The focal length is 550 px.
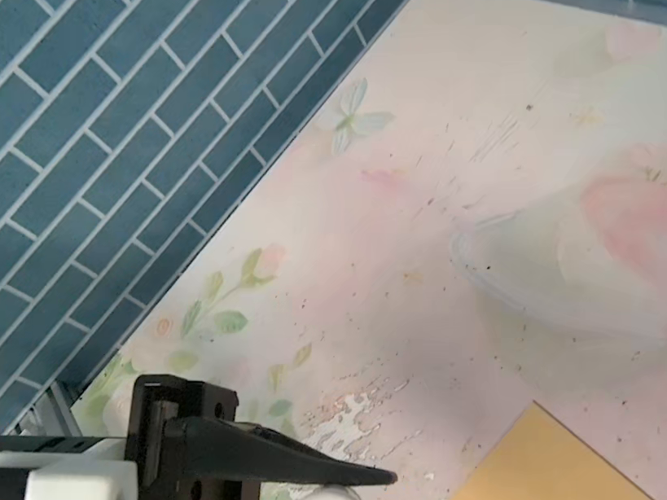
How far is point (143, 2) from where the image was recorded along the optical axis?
0.658 metres

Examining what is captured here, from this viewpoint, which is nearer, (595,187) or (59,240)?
(595,187)

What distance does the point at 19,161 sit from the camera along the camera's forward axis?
643mm

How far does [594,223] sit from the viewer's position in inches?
18.52

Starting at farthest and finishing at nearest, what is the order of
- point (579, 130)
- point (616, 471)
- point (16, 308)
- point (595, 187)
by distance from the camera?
point (16, 308), point (579, 130), point (595, 187), point (616, 471)

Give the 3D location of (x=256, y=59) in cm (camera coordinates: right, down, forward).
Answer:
(-9.4, -22.1, 75.5)

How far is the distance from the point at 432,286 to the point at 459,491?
184mm

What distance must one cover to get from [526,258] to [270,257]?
11.93 inches

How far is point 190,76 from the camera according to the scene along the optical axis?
71.6cm

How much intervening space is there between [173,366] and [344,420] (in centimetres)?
25.3

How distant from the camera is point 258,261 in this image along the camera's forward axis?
669 millimetres

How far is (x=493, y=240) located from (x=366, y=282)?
13.5 cm

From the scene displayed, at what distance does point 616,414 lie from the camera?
38.1 centimetres

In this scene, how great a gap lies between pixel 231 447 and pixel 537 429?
285 millimetres

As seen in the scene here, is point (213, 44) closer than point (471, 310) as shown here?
No

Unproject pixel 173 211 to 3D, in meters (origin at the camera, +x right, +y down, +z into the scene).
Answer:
(-0.207, -0.042, 0.766)

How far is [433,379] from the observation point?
47.1cm

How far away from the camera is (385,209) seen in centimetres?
60.7

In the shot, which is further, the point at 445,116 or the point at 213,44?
the point at 213,44

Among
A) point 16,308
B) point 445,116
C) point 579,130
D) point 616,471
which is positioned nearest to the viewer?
point 616,471

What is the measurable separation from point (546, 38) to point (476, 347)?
34.5 cm

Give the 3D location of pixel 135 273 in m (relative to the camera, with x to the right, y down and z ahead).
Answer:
(-0.260, 0.035, 0.767)

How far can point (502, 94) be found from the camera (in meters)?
0.605
